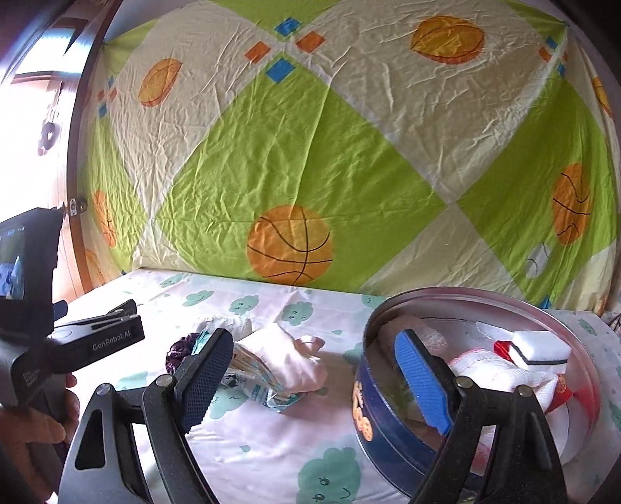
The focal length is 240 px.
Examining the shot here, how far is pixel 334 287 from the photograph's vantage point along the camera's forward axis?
41.4 cm

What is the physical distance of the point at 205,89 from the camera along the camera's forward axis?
306 millimetres

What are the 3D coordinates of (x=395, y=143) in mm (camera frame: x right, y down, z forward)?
(113, -171, 285)

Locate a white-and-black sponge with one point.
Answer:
[539, 348]

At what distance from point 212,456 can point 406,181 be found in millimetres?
382

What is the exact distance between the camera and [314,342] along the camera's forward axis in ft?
0.72

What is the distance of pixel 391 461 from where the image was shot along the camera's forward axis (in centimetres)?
10.9

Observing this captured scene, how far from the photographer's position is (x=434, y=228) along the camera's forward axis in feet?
1.08

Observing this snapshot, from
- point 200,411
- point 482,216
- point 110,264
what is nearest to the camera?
point 200,411

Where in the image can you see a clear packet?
(256,384)

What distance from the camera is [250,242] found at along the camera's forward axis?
39.0 cm

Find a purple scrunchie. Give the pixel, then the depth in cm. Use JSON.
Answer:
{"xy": [179, 346], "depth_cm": 21.5}

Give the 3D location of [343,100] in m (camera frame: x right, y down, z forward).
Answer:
(0.043, -0.236, 0.278)

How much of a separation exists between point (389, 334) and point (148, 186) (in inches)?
20.49

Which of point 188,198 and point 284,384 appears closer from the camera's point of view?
point 284,384

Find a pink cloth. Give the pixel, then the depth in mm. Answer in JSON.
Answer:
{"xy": [288, 356], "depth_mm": 199}

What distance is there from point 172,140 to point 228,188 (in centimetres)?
17.4

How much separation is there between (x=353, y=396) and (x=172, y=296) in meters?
0.37

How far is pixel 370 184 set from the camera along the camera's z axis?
0.32 metres

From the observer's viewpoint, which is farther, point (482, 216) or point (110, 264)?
point (110, 264)

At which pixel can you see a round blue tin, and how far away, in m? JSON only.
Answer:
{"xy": [388, 423], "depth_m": 0.114}

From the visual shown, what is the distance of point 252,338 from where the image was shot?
0.754 ft
